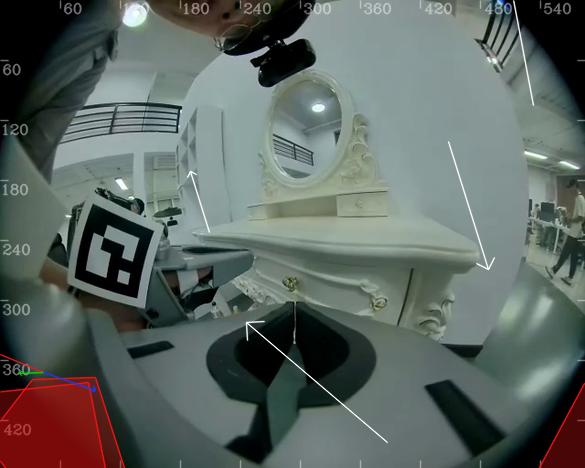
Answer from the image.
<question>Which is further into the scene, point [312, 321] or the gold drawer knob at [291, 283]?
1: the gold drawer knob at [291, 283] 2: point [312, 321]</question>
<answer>1: the gold drawer knob at [291, 283]</answer>
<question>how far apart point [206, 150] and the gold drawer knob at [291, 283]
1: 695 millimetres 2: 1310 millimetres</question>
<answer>2: 1310 millimetres</answer>
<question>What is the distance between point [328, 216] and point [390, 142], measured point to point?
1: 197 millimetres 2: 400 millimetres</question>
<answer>2: 400 millimetres</answer>
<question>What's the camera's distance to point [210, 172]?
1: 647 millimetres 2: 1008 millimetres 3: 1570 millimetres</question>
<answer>2: 1008 millimetres</answer>
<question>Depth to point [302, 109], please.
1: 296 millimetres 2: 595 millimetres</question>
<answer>2: 595 millimetres</answer>
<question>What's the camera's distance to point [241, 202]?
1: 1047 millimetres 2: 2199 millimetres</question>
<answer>1: 1047 millimetres</answer>
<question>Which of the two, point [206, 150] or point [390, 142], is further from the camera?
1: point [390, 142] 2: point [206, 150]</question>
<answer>2: point [206, 150]</answer>
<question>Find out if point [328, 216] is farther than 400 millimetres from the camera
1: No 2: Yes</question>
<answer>2: Yes</answer>
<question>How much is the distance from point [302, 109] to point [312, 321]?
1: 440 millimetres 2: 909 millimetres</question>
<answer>2: 909 millimetres</answer>
